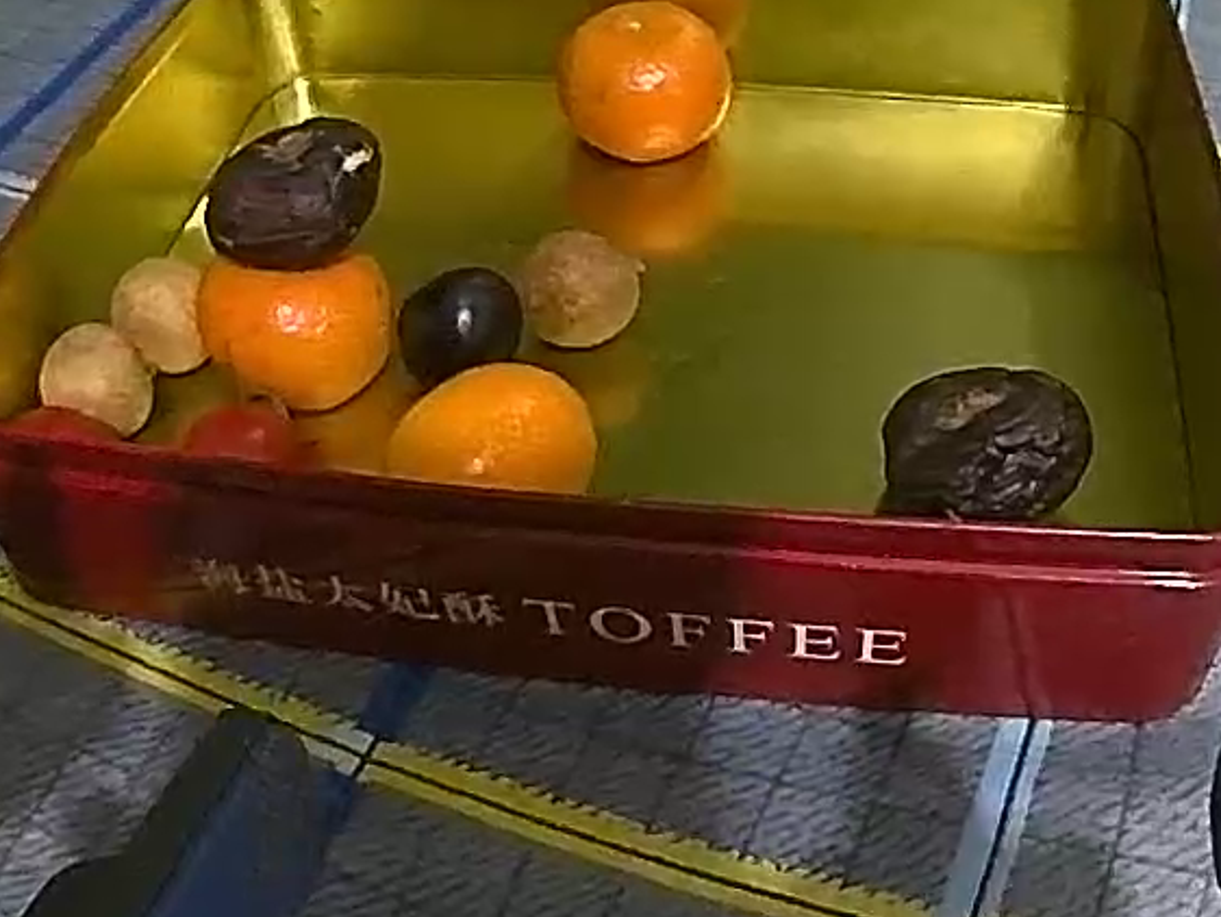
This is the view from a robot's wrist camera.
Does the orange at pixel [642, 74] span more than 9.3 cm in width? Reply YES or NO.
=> NO
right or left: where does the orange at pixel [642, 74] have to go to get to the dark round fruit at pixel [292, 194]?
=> left
